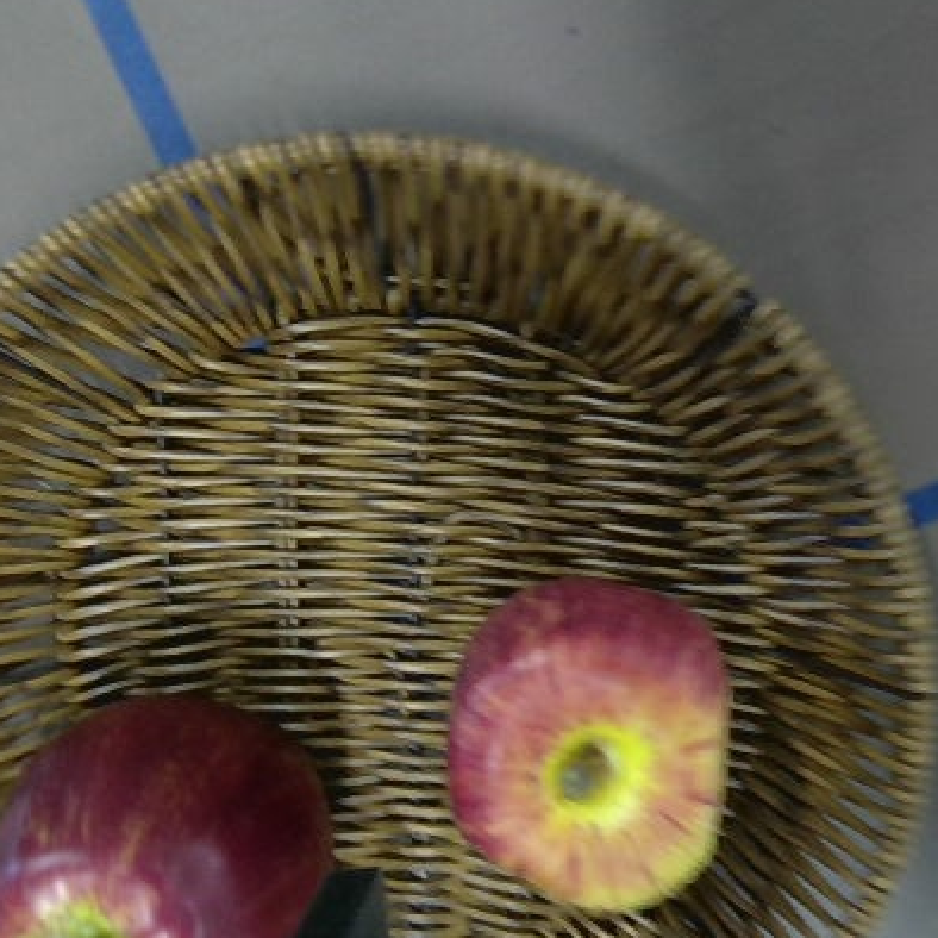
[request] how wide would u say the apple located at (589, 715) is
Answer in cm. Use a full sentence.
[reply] The apple located at (589, 715) is roughly 5.7 centimeters across.
